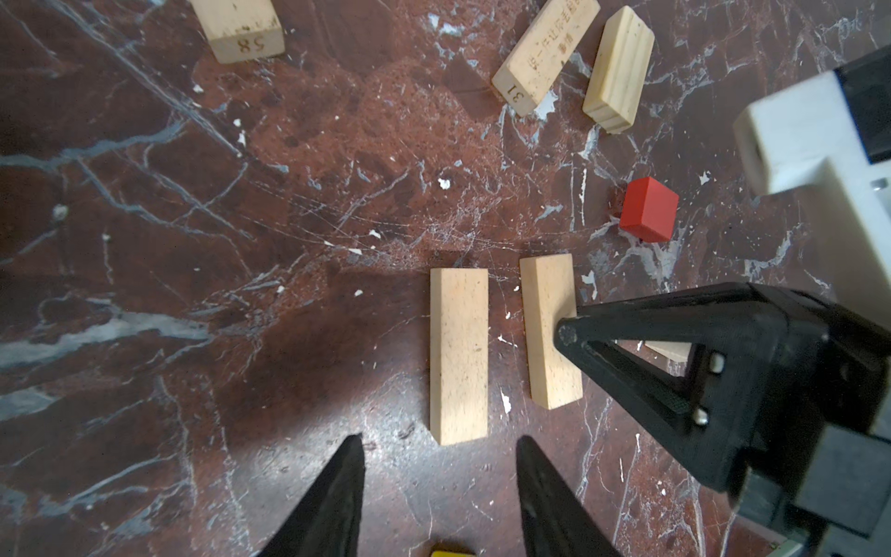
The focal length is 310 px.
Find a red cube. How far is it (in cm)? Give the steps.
Position in the image: (648, 210)
Edges: (622, 204), (675, 215)
Span in pixels = √((675 − 622)² + (215 − 204)²) = 54 px
Real span ≈ 3.5 cm
Distance from the camera = focal length × real span ÷ span in pixels = 310 × 3.5 ÷ 54 = 20.1 cm
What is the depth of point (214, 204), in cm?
11.8
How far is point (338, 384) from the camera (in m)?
0.137
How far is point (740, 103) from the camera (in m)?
0.259
